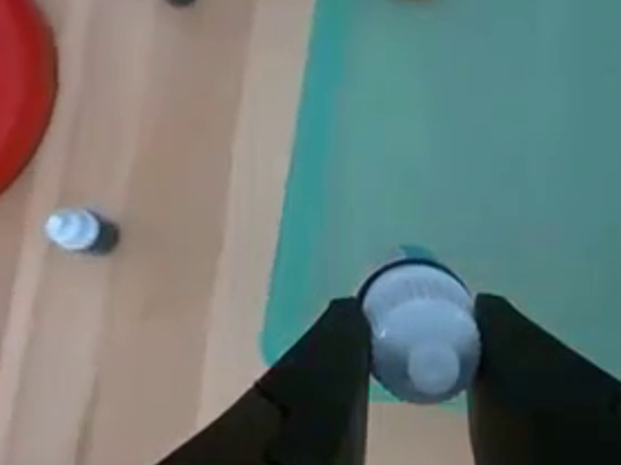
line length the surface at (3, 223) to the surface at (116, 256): 5.8cm
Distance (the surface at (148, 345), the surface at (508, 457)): 27.5cm
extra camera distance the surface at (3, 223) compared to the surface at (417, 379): 26.0cm
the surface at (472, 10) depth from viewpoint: 34.7cm
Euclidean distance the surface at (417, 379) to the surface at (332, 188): 25.3cm
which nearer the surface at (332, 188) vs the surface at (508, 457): the surface at (508, 457)
